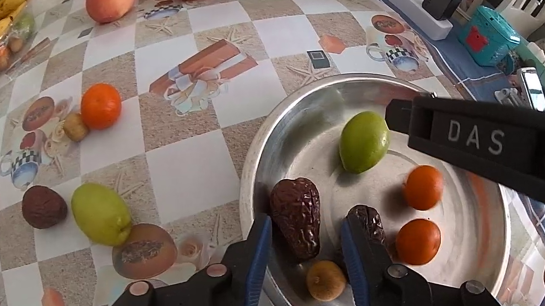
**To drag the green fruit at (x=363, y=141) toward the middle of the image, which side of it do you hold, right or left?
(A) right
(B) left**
B

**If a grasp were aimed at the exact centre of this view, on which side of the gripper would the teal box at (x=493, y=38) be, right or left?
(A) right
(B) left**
A

